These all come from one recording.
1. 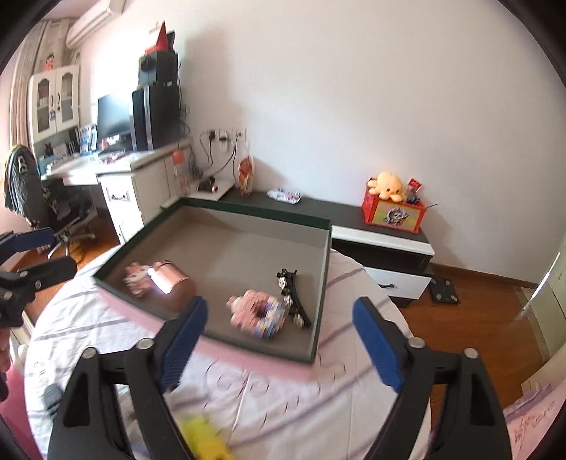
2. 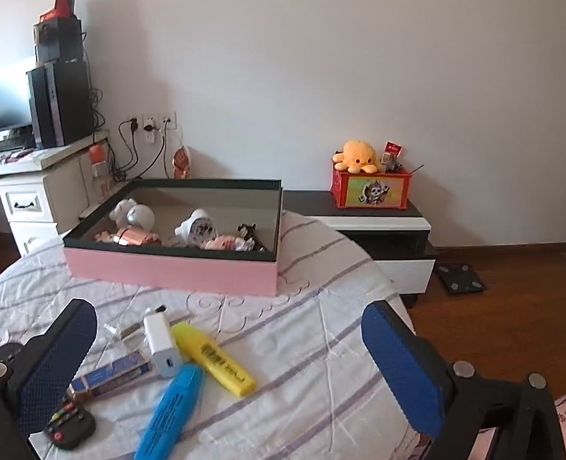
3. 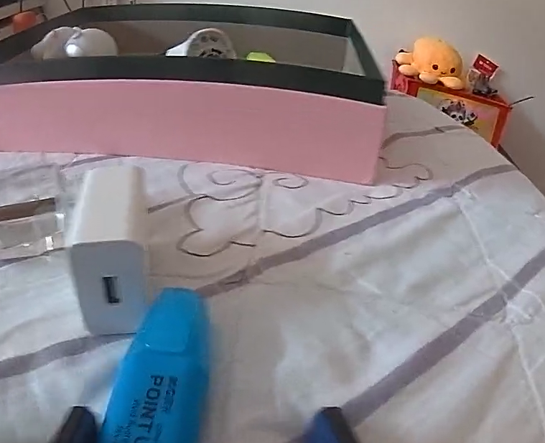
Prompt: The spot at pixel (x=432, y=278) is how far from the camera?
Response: 175 mm.

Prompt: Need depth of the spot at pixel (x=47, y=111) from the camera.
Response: 232 mm.

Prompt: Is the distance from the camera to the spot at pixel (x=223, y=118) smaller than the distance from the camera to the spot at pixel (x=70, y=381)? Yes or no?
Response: No.

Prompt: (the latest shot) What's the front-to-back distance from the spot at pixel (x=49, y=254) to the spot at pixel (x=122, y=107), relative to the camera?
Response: 64 mm.

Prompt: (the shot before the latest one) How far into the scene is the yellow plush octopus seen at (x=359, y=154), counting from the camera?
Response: 1262 mm.

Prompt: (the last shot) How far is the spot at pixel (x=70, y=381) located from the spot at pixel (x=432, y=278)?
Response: 142 mm.

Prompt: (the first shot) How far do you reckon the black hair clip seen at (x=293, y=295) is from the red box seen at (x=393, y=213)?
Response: 973 mm.

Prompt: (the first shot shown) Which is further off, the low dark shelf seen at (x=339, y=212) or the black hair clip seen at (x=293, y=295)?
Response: The low dark shelf.

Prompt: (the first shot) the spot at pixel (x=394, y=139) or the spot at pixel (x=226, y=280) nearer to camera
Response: The spot at pixel (x=226, y=280).

